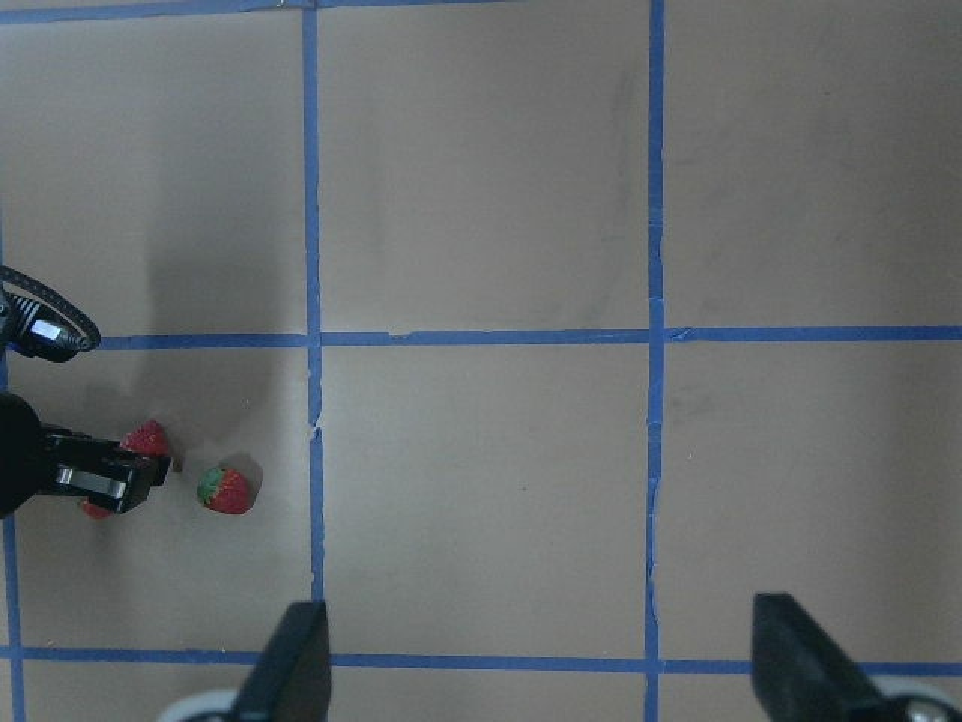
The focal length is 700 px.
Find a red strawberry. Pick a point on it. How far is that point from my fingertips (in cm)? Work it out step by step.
Where the fingertips would meet: at (536, 614), depth ≈ 16.0 cm
Red strawberry: at (221, 489), depth ≈ 48.0 cm
Ahead = object depth − fingertip depth = 48.0 − 16.0 = 32.0 cm
Right of the fingertips ≈ -19.2 cm
Down from the fingertips ≈ 2.9 cm
Total distance = √(ahead² + right² + down²) = √(32.0² + (-19.2)² + 2.9²) = 37.4 cm
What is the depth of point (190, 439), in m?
0.508
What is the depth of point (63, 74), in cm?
49.8
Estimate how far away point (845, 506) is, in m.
0.484
